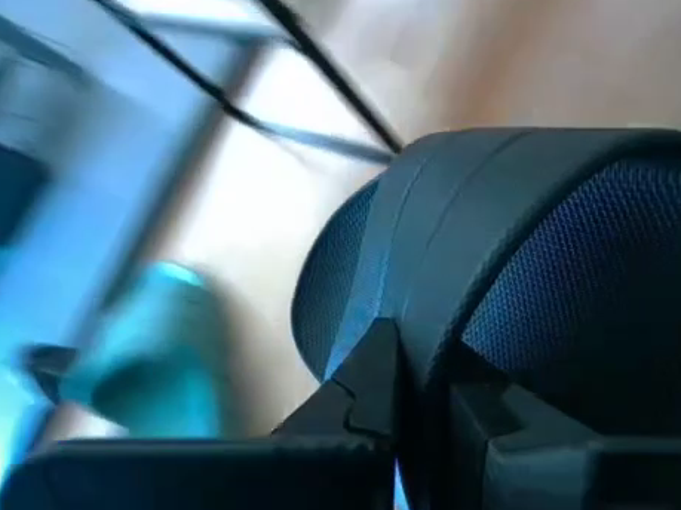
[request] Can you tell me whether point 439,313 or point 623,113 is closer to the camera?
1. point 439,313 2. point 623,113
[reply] 1. point 439,313
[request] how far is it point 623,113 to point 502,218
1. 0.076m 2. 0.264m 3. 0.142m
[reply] 2. 0.264m
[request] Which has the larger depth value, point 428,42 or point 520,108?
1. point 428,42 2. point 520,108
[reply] 1. point 428,42
